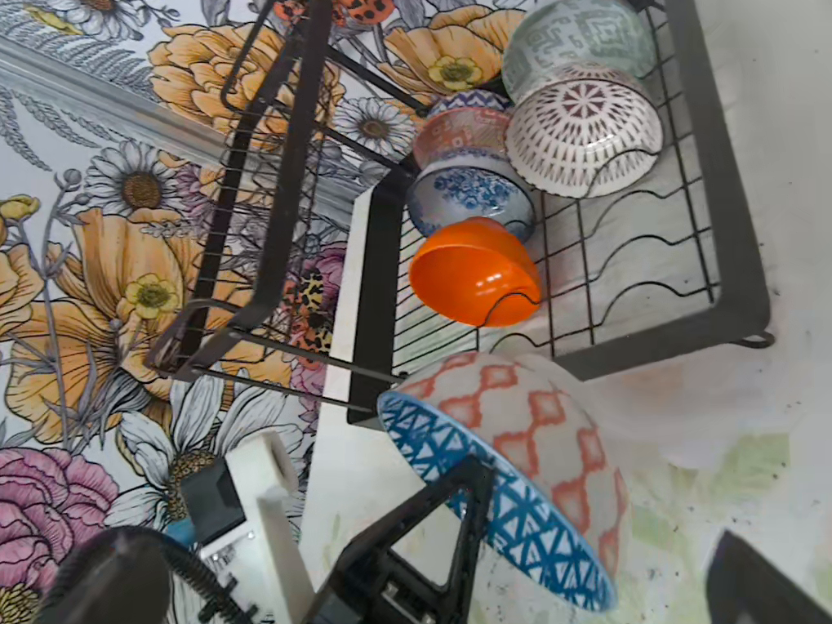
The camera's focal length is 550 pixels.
### left or right: gripper position relative to the dish rack at 647,256 in the image?
A) right
B) left
B

### To reach the dish rack at 647,256, which way would the orange bowl at 473,270 need to slide across the image, right or left?
A) left
B) right
B

